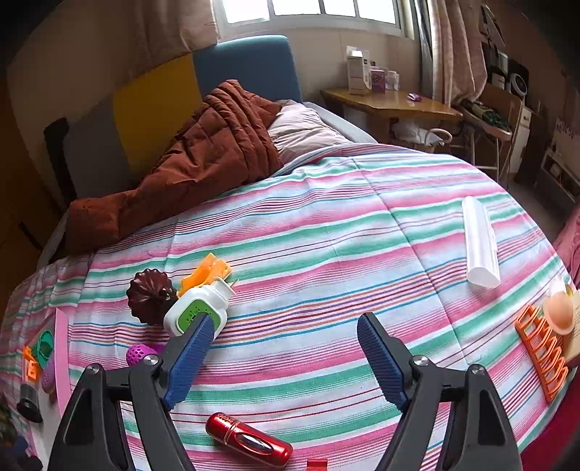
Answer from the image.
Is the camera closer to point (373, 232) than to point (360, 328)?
nope
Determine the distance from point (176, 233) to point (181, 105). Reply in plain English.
Estimated: 0.633 metres.
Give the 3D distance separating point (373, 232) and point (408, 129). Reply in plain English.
Somewhere around 0.745 metres.
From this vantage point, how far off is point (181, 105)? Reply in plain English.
Close to 0.627 metres.
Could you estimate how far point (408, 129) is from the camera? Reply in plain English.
Roughly 0.695 metres from the viewpoint.
